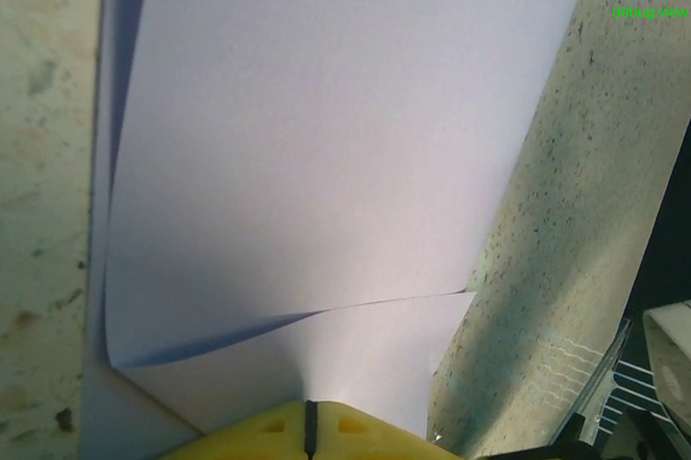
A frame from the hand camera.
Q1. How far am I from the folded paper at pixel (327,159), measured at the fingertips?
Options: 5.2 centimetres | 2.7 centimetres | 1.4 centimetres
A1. 5.2 centimetres

